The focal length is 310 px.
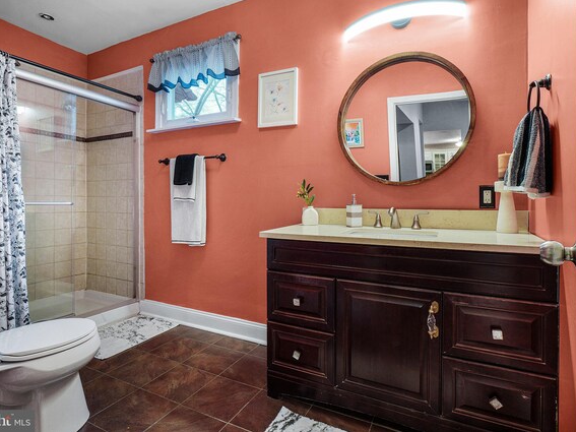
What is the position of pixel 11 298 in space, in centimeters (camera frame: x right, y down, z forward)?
(-167, 50, 191)

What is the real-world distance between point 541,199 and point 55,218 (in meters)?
3.42

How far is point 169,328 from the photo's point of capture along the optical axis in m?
2.61

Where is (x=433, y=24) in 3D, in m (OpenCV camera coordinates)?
(0.84, -1.10, 1.80)

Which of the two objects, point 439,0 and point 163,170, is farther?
point 163,170

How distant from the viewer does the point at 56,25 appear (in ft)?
8.88

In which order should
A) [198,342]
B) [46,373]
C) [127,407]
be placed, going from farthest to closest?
[198,342]
[127,407]
[46,373]

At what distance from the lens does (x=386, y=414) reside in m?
1.42

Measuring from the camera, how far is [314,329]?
1565 mm

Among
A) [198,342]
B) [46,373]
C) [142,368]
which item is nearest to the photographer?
[46,373]

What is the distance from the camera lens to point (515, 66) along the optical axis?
1.63m

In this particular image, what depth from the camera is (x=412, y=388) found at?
53.6 inches

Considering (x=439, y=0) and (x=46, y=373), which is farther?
(x=439, y=0)

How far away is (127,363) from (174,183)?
52.4 inches

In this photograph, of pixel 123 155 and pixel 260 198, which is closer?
pixel 260 198

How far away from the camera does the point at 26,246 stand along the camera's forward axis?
8.08 ft

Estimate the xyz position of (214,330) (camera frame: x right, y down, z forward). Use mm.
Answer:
(-594, 934, 2552)

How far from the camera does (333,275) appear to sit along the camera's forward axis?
1.52 meters

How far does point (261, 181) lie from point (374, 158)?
839 mm

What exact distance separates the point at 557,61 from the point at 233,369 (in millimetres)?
2185

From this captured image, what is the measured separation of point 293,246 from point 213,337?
4.28 ft

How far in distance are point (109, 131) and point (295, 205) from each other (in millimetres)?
2112

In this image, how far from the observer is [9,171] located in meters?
1.93
